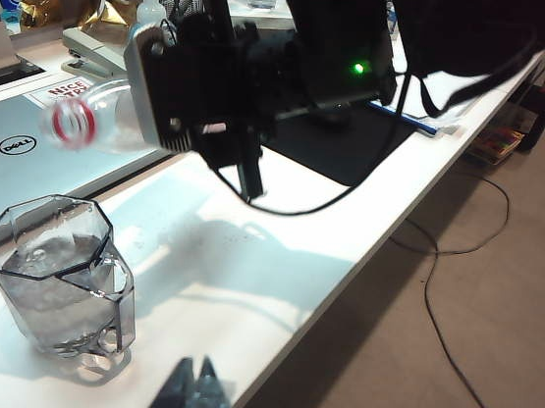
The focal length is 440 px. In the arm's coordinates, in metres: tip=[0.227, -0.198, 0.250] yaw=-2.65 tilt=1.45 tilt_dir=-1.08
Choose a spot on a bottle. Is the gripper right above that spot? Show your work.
Bottle: at (98, 120)
Going straight down, the gripper lands: below the picture
Error right in the picture ~ -0.081 m
Error up in the picture ~ 0.204 m
Picture right, in the arm's axes = (cos(yaw), sin(yaw)) = (cos(-2.65), sin(-2.65)) = (-0.882, -0.472)
Picture up, in the arm's axes = (-sin(yaw), cos(yaw)) = (0.472, -0.882)
Move = error right * picture right + error up * picture up = -0.081 * (-0.882, -0.472) + 0.204 * (0.472, -0.882) = (0.168, -0.142) m
New position = tip + move = (0.227, -0.198) + (0.168, -0.142) = (0.395, -0.340) m
Length of the move = sqrt(0.168**2 + (-0.142)**2) = 0.220 m
Lined up (within 0.02 m)? 0.220 >= 0.02, so no
